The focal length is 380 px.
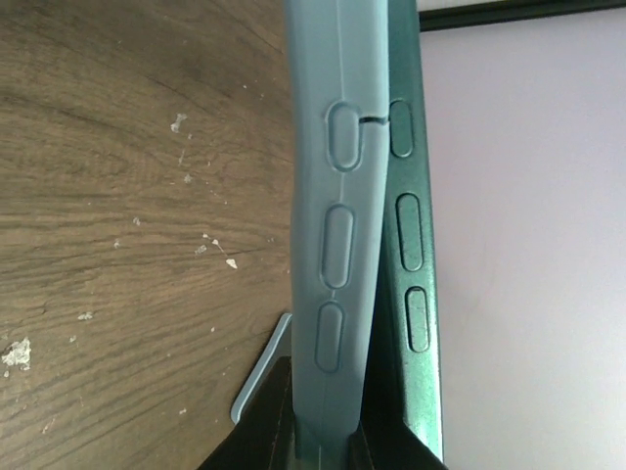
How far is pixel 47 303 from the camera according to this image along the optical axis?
0.234 metres

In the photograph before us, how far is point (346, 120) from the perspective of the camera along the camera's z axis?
4.8 cm

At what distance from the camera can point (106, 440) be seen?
282mm

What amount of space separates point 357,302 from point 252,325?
415mm

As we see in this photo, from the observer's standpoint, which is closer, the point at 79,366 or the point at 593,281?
the point at 79,366

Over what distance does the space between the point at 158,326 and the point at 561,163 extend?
0.699 meters

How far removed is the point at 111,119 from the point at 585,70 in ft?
2.457

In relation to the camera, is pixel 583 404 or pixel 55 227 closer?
pixel 55 227

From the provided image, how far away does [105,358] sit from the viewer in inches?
10.83

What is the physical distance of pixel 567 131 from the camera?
66.7 centimetres

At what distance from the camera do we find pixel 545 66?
2.224 feet

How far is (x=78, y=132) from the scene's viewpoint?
242 millimetres

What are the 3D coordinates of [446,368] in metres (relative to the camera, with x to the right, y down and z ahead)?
(0.262, 0.263, 0.770)

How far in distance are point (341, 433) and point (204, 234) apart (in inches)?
12.64

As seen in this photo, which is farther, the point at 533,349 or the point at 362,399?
the point at 533,349

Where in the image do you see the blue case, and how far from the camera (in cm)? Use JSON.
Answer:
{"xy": [337, 197], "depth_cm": 5.0}

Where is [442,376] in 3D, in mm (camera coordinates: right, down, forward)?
(255, 280, 773)

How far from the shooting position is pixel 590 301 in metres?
0.661
